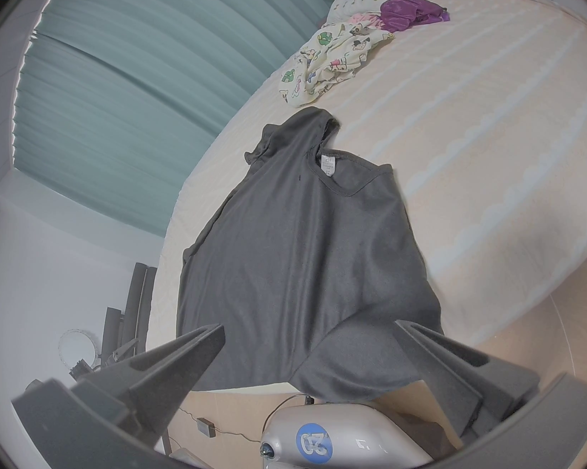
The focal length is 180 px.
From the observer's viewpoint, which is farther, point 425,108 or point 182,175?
point 182,175

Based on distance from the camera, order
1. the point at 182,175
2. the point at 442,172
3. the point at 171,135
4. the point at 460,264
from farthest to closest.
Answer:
1. the point at 182,175
2. the point at 171,135
3. the point at 442,172
4. the point at 460,264

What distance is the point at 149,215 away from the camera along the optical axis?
2027 mm

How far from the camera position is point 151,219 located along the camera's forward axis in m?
2.082

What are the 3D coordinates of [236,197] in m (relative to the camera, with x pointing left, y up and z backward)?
(0.136, 0.088, -0.427)

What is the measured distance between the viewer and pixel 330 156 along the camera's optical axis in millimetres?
249

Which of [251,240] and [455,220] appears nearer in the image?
[455,220]

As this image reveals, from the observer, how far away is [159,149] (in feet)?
4.755

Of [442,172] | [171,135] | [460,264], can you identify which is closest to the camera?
[460,264]

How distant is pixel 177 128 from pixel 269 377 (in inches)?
74.38

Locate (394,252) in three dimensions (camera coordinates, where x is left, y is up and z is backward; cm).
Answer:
(-8.8, -1.6, -14.7)

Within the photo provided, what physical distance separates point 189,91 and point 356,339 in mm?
1825

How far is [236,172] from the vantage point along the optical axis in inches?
20.67

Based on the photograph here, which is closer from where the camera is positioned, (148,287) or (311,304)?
(311,304)

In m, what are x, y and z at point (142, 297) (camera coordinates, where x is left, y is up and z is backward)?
(1.811, -0.743, -1.777)

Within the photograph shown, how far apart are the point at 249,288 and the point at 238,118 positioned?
1016 mm

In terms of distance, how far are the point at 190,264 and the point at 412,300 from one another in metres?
0.559

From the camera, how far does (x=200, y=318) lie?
0.360 metres

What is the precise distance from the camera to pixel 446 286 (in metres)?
0.114

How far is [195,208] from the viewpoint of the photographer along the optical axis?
2.411 feet

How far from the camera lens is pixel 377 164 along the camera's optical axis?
7.90 inches

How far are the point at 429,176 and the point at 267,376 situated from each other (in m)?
0.293

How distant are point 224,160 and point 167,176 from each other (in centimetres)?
149.2
